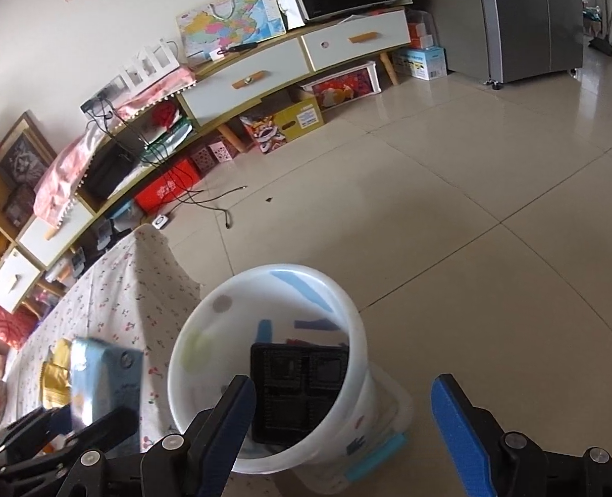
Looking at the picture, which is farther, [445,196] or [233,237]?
[233,237]

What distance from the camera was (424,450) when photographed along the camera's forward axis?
0.38 meters

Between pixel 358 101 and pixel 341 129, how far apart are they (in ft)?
0.86

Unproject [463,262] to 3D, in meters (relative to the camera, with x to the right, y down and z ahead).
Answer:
(0.319, 0.020, 0.577)

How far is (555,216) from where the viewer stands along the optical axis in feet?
1.84

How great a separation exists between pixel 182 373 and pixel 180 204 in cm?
104.3

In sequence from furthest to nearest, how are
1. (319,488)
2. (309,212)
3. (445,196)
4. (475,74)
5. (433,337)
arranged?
(475,74) → (309,212) → (445,196) → (433,337) → (319,488)

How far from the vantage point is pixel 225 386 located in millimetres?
316

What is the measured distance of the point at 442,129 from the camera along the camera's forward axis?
3.035 ft

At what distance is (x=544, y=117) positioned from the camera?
83.1 cm

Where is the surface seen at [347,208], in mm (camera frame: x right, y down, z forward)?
(106, -106, 800)

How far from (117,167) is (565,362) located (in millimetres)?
1518

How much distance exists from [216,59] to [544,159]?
1.18 metres

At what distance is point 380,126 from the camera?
1044 millimetres

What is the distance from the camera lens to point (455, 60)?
1.15 meters

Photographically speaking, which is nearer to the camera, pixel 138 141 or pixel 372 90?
pixel 138 141

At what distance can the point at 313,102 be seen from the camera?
1118 mm

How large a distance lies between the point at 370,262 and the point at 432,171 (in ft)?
1.14

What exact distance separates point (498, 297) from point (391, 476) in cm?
37.7

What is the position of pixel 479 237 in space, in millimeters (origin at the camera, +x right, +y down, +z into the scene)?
(373, -35, 601)

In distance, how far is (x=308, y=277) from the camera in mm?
277

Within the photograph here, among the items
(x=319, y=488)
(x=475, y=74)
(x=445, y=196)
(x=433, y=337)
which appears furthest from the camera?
(x=475, y=74)

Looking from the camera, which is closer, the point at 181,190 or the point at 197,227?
the point at 197,227
